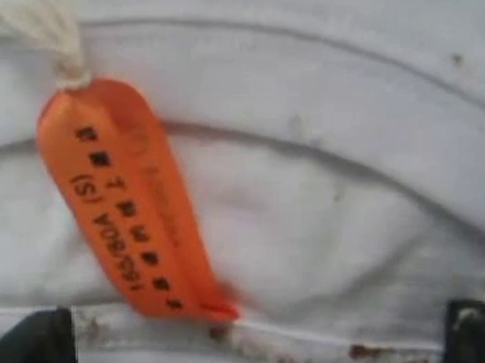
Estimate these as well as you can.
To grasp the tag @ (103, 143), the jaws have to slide left.
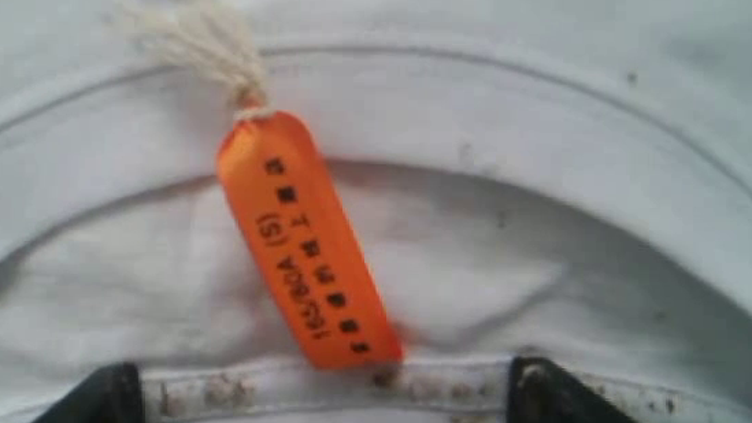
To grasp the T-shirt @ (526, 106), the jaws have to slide right.
